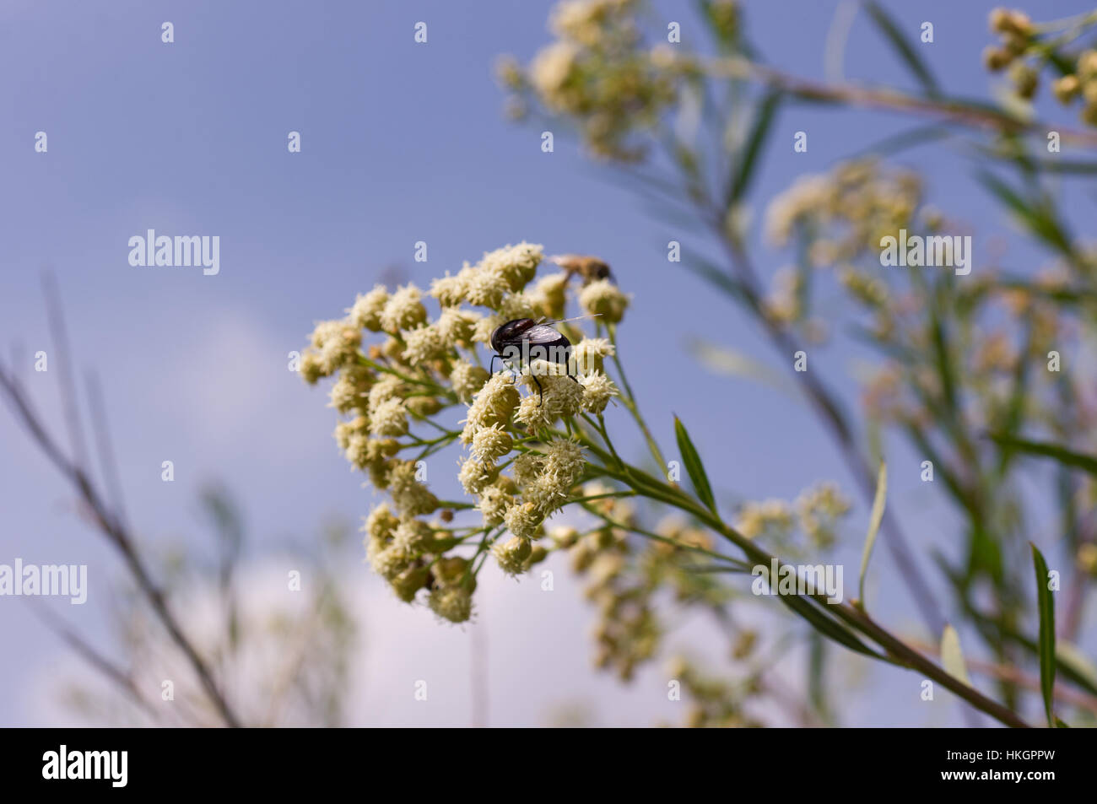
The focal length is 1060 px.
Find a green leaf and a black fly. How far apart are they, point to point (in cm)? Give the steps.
Green leaf: at (1045, 632), depth ≈ 11.4 cm
Black fly: at (532, 347), depth ≈ 11.4 cm
Offset in the image plane ≈ 6.3 cm
Depth offset = 11.4 − 11.4 = 0.0 cm
Straight-line distance = √(offset in the image plane² + depth offset²) = √(6.3² + 0.0²) = 6.3 cm
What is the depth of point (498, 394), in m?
0.111
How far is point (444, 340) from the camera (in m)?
0.121
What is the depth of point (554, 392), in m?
0.111
